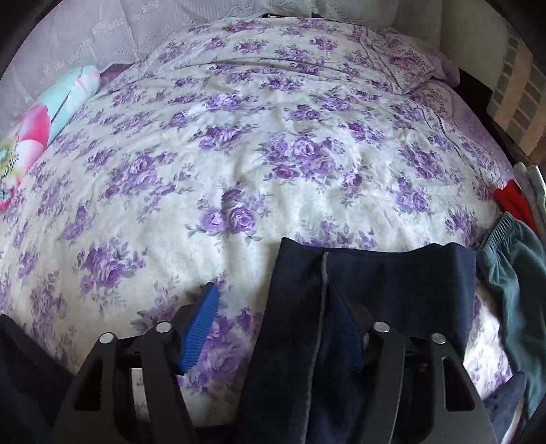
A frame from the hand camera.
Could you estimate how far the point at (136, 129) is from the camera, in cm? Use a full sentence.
The point at (136, 129) lies at roughly 21.1 cm from the camera.

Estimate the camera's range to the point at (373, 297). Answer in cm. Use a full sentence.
In this image, the depth of the point at (373, 297) is roughly 10.9 cm.

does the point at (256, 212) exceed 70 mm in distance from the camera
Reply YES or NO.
YES

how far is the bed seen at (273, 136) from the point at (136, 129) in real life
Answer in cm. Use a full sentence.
A string stretched from the point at (136, 129) to the bed seen at (273, 136) would measure 18.9 cm.

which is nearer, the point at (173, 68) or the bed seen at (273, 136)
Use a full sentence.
In the depth comparison of the point at (173, 68) and the bed seen at (273, 136), the closer one is the bed seen at (273, 136).

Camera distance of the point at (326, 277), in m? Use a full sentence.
Along the camera's viewing axis, the point at (326, 277) is 0.115 m out.

